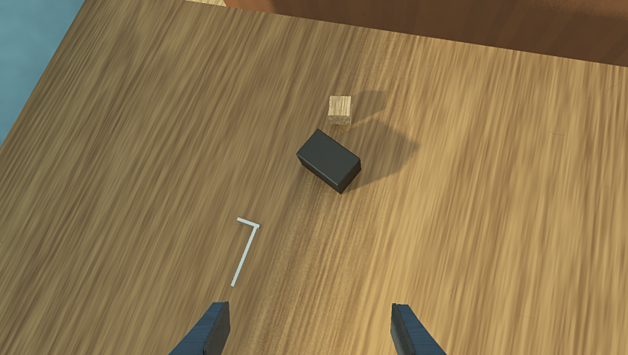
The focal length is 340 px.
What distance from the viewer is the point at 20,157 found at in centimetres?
51.9

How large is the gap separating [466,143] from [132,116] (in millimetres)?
468

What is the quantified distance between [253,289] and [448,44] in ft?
1.33

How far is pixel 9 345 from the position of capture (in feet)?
1.42

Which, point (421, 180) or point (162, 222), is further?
point (162, 222)

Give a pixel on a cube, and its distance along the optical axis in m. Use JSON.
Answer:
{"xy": [340, 110], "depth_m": 0.426}

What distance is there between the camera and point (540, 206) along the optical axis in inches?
15.01

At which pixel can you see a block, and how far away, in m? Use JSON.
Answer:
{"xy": [329, 160], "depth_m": 0.392}

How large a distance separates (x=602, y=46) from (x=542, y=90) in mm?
508

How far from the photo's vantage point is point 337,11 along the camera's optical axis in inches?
35.28

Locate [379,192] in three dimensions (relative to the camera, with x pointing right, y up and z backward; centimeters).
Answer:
(8.0, -1.8, -41.5)

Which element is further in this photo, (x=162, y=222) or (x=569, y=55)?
(x=569, y=55)

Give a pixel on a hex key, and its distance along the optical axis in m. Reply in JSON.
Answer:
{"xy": [247, 248], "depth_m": 0.414}

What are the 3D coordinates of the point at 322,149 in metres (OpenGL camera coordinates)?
(0.010, 0.033, -0.397)

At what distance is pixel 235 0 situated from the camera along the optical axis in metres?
0.98

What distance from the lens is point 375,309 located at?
0.38m

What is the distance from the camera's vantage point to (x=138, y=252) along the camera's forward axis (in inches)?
17.43

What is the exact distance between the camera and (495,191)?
394 mm

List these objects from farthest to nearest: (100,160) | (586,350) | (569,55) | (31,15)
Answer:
1. (569,55)
2. (31,15)
3. (100,160)
4. (586,350)

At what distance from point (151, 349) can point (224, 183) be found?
0.704 feet
